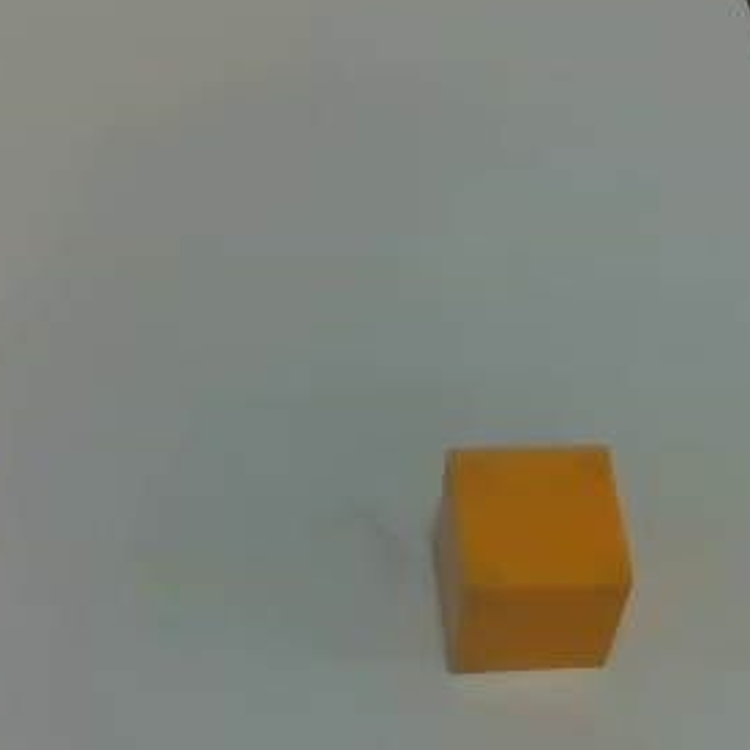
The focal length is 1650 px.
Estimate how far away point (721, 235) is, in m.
0.500
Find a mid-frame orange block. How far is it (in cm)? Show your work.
Pixel: (535, 555)
Edges: (531, 449), (537, 670)
Apparent size = sqrt((537 - 531)**2 + (670 - 449)**2) = 221 px
Physical size ~ 5.2 cm
Depth = focal length * physical size / apparent size = 1650 * 5.2 / 221 = 38.8 cm
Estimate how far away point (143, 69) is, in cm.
51.8
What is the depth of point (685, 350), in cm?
46.6
